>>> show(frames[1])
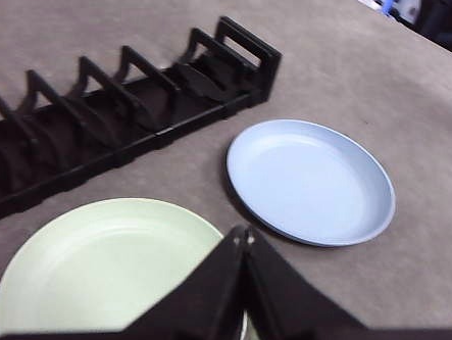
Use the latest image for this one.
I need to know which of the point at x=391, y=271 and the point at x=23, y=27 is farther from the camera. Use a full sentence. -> Of the point at x=391, y=271 and the point at x=23, y=27, the one sitting further away is the point at x=23, y=27.
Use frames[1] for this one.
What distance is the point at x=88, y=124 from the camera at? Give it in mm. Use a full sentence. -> In camera coordinates, the point at x=88, y=124 has a depth of 523 millimeters.
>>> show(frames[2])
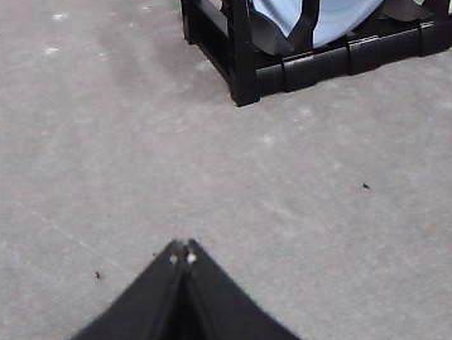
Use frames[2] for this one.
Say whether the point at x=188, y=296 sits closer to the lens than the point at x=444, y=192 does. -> Yep
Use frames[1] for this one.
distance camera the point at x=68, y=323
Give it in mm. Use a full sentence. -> The image puts the point at x=68, y=323 at a depth of 388 millimeters.
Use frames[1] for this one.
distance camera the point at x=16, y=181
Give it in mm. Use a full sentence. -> The image puts the point at x=16, y=181 at a depth of 449 millimeters.
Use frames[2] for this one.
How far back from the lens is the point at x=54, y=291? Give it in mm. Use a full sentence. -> The point at x=54, y=291 lies at roughly 262 millimeters from the camera.
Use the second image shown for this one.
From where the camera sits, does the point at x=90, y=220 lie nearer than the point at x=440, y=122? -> Yep
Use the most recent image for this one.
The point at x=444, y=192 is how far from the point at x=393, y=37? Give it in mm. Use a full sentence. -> The point at x=444, y=192 lies at a distance from the point at x=393, y=37 of about 142 millimeters.
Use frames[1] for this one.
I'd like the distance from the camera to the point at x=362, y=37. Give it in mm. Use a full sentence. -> Seen from the camera, the point at x=362, y=37 lies at a depth of 885 millimeters.
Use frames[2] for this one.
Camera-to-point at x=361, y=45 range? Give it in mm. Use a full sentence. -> Measured from the camera, the point at x=361, y=45 is 393 millimeters away.
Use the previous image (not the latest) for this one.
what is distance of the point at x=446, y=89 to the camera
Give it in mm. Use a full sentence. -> The point at x=446, y=89 lies at roughly 802 millimeters from the camera.
